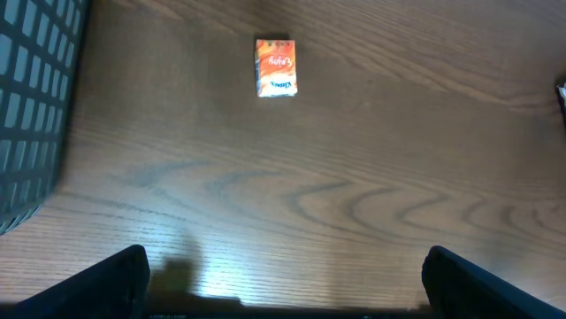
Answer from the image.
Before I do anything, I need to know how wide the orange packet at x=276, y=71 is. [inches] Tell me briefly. The orange packet at x=276, y=71 measures 2.1 inches across.
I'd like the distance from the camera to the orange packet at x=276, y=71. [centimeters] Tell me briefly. The distance between the lens and the orange packet at x=276, y=71 is 38.9 centimeters.
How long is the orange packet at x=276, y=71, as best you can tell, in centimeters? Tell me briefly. The length of the orange packet at x=276, y=71 is about 7.6 centimeters.
